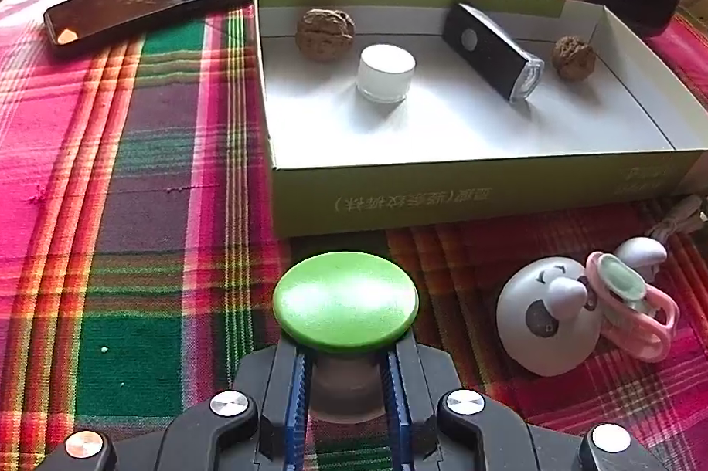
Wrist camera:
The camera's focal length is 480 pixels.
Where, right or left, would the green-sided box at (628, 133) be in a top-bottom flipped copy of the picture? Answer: right
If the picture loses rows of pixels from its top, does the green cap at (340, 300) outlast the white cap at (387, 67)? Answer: yes
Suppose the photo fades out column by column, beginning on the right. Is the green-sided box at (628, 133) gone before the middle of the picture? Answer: yes
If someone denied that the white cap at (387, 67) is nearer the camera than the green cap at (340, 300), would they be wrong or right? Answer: right
